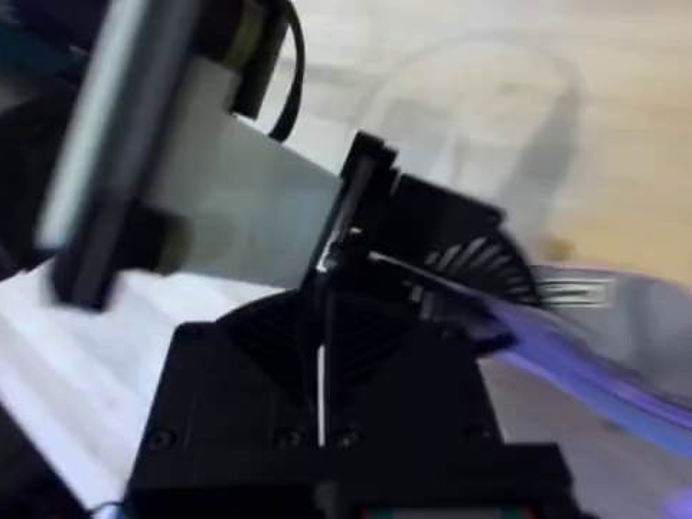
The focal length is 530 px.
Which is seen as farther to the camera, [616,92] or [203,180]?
[616,92]

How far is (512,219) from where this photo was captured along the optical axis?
0.37 metres

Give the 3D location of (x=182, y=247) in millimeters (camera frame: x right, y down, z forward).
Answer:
(-52, -4, 164)

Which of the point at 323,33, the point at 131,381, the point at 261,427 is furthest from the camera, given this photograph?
the point at 131,381

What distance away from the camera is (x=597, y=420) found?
329 mm

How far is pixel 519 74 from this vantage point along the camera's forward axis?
384 mm

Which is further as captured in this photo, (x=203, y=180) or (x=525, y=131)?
(x=525, y=131)

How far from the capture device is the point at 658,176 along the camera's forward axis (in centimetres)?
33.1

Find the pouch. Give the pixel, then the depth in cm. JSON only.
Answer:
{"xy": [627, 382], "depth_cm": 24.3}

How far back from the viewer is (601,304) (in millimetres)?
278

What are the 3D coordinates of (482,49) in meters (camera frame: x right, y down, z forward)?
(0.102, -0.158, 0.402)

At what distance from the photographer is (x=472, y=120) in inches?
15.67

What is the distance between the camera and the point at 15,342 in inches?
25.81

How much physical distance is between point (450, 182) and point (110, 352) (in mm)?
404

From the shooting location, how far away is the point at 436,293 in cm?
26.9

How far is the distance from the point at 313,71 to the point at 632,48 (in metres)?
0.26

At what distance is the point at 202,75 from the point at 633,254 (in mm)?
292

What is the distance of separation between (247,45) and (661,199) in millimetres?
284
